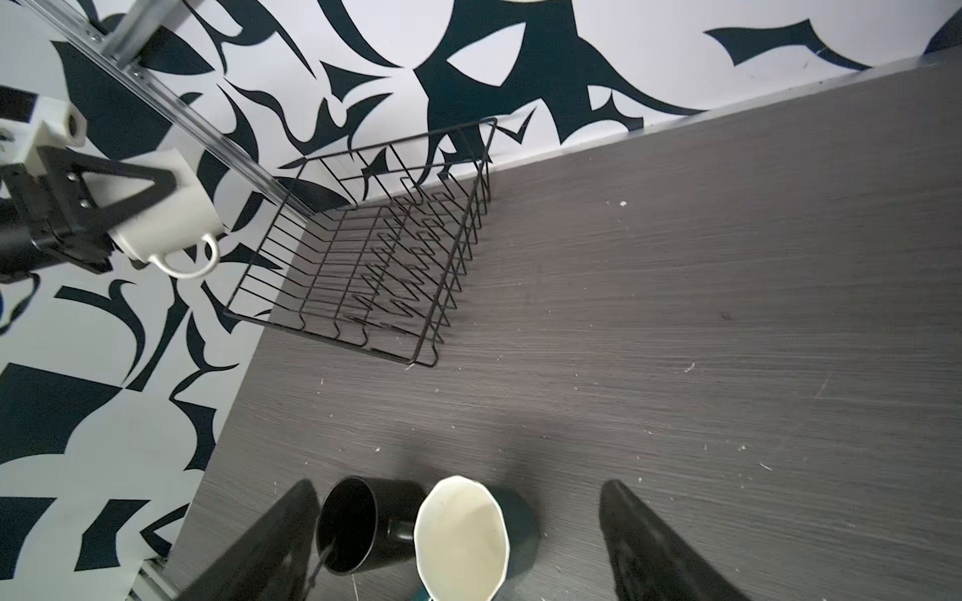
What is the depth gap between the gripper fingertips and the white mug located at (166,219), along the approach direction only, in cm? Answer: 24.4
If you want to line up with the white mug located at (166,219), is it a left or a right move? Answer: left
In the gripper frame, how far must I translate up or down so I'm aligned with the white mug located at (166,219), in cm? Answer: up: 1.4
